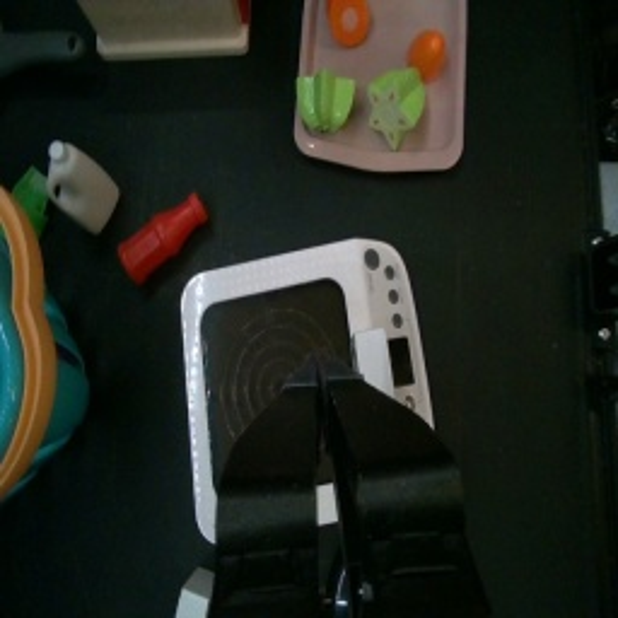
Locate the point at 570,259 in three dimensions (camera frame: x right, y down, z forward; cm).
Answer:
(23.0, -3.4, 31.9)

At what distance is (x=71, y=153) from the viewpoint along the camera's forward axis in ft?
0.94

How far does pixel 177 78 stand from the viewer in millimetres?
366

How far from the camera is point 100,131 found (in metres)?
0.36

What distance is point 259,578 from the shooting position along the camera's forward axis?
6.8cm

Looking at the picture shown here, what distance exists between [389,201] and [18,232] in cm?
27.3

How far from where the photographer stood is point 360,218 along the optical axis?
334 mm

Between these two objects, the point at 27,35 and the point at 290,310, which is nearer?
the point at 290,310

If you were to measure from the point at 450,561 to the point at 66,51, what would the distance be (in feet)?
1.37

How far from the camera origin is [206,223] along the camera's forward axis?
13.40 inches

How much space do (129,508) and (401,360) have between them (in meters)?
0.24

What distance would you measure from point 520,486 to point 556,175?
206mm

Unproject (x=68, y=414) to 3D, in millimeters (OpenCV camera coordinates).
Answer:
(-173, 56, 275)

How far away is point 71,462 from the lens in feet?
1.03

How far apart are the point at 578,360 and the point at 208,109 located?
36.6 centimetres

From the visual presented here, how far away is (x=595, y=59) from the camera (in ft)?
1.14

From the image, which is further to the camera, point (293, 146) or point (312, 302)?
point (293, 146)

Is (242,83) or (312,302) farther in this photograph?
(242,83)

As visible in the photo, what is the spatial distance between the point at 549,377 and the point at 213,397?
270 millimetres

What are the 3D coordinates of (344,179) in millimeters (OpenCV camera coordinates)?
(37, -90, 340)

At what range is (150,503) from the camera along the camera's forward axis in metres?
0.30
